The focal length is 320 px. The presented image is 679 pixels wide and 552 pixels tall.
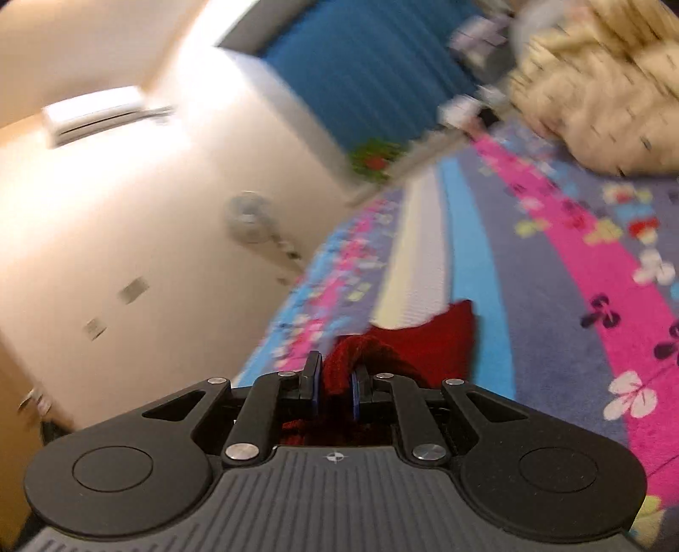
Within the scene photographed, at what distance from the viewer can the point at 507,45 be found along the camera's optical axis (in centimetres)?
144.7

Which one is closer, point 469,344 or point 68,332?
point 469,344

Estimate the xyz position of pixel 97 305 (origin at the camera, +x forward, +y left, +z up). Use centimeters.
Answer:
(141.4, 133.8, -12.0)

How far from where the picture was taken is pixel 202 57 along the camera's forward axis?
2008 mm

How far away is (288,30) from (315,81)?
0.607 metres

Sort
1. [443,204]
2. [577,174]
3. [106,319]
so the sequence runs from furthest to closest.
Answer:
1. [106,319]
2. [443,204]
3. [577,174]

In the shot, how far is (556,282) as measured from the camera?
40.9cm

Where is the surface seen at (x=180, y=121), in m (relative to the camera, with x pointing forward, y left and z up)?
(2.341, 1.399, 1.467)

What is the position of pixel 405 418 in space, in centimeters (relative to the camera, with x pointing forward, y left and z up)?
(7.0, -1.7, -3.2)

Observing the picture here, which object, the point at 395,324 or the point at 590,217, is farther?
the point at 395,324

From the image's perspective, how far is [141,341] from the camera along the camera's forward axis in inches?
61.32

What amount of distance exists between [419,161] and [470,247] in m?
1.639

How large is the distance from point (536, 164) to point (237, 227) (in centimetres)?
210.2

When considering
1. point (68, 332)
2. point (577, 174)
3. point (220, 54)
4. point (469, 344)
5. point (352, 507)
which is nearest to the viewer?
point (352, 507)

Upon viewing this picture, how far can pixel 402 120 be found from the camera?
250.1 centimetres

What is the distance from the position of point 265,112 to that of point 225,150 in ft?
1.614

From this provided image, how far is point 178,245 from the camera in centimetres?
200.9

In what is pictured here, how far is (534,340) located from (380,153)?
7.355 ft

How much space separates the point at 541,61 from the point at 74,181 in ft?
8.016

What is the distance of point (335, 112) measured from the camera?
2.629 meters

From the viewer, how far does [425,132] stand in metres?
2.497

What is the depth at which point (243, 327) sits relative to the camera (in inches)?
85.27
